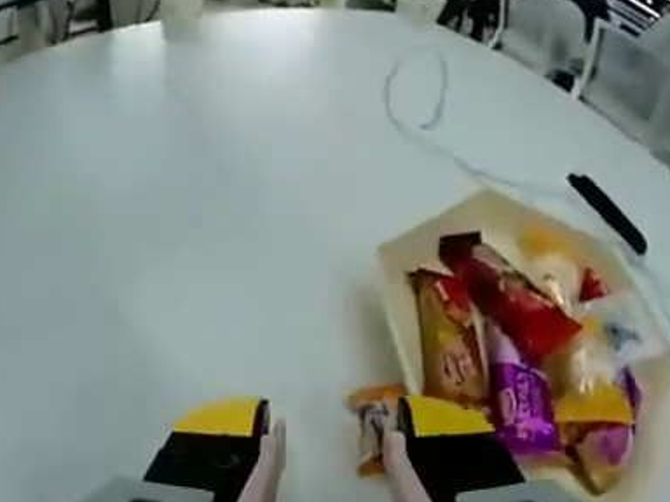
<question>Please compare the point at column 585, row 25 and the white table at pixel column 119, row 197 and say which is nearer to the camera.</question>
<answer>The closer one is the white table at pixel column 119, row 197.</answer>
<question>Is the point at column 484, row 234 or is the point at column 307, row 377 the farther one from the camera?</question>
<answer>The point at column 484, row 234 is farther.</answer>
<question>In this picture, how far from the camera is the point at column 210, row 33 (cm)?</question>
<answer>The camera is 45.8 cm from the point at column 210, row 33.</answer>
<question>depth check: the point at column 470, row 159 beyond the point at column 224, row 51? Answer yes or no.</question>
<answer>No</answer>
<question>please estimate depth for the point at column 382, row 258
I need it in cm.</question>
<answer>Approximately 17.5 cm.</answer>
